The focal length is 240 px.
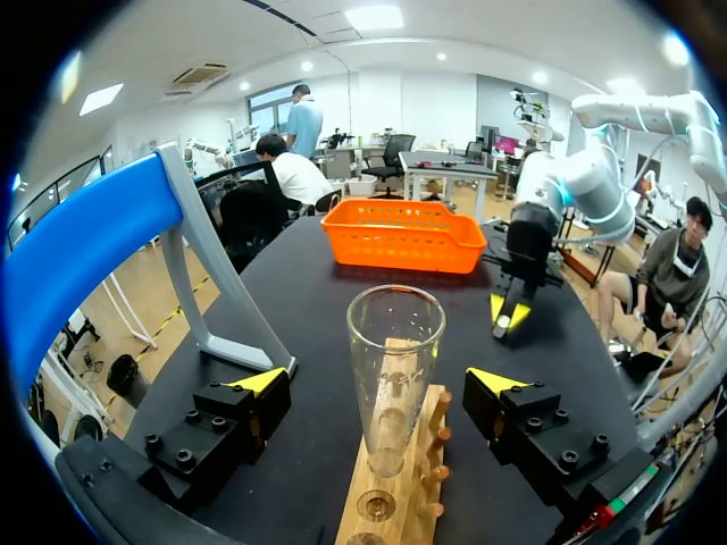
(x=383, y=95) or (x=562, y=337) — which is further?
(x=383, y=95)

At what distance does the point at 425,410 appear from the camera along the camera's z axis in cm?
21.2

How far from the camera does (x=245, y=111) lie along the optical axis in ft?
14.104

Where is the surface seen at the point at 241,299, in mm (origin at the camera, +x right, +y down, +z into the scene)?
(-128, 15, 205)

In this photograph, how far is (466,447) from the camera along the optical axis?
185mm

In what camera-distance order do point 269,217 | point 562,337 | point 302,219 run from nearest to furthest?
point 562,337, point 302,219, point 269,217

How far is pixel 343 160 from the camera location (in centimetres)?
337.8

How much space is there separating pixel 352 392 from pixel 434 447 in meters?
0.114

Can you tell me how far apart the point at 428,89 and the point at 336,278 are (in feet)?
17.010

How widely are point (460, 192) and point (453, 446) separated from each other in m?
4.221

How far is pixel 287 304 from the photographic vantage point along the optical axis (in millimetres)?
369

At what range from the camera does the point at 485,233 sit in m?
0.578

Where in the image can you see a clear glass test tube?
(393, 342)

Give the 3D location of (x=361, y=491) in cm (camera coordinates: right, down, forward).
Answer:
(-1.1, 17.1, 14.4)

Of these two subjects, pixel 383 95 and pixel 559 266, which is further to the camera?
pixel 383 95

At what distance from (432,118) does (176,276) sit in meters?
5.223

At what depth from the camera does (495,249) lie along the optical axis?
0.509m

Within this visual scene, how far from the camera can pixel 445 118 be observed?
3.929 meters
